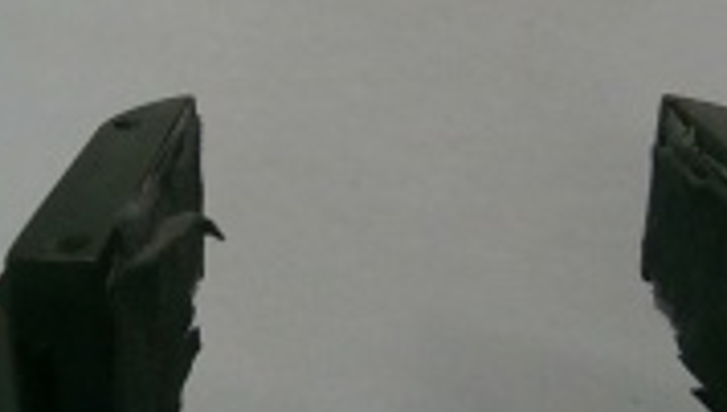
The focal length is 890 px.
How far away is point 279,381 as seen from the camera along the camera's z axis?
0.160m

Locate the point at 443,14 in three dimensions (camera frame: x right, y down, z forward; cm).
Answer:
(1.7, -4.1, 18.6)

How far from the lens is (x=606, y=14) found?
18.0 centimetres

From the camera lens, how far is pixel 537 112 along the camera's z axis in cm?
17.4

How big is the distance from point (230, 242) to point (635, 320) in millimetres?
75

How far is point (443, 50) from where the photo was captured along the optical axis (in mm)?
183

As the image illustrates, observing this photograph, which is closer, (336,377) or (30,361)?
(30,361)

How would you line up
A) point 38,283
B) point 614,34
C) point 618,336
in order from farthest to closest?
point 614,34, point 618,336, point 38,283

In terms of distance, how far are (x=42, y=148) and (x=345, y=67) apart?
6.7 cm

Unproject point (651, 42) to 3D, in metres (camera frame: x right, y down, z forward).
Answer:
(0.058, -0.033, 0.176)

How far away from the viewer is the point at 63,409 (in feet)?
0.239

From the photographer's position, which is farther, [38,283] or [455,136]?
[455,136]

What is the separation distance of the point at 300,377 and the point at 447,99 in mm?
61

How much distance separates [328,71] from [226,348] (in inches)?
2.38

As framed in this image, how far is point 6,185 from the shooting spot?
0.607 ft

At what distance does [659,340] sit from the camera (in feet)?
0.502

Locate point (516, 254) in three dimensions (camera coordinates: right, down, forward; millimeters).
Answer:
(28, 9, 163)

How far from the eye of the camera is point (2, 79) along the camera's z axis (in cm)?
19.6

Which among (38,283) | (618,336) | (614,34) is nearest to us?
(38,283)

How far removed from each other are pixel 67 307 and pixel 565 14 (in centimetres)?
13.8

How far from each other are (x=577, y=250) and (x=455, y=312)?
2.5cm

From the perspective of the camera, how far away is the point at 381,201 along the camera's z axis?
0.171m

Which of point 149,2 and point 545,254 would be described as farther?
point 149,2
